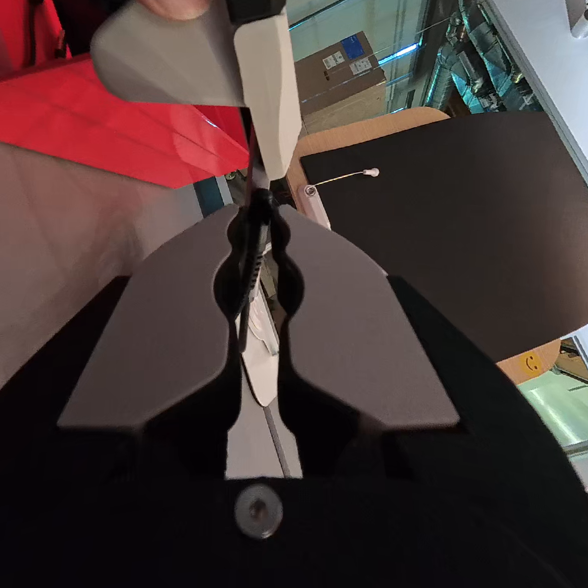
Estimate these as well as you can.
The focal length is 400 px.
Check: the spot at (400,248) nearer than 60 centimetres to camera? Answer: yes
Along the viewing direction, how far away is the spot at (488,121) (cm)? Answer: About 52.7 centimetres.
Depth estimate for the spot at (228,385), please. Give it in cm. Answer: Roughly 7.5 centimetres.
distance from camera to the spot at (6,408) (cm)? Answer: Close to 6.7 centimetres.
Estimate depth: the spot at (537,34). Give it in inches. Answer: 100.6 inches.
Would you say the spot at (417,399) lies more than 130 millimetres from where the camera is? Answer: no
